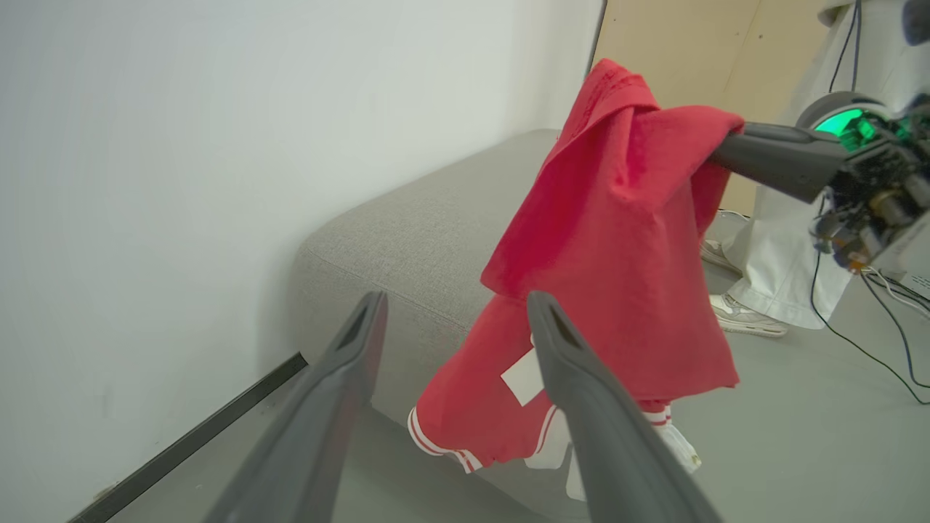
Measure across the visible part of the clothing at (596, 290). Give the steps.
Physical size ~ 15.7 cm
Endpoints: (500, 241), (732, 360)
Size in the image = sqrt((732 - 500)**2 + (360 - 241)**2) = 261 px
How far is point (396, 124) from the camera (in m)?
0.67
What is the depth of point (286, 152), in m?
0.51
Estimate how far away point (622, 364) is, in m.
0.20
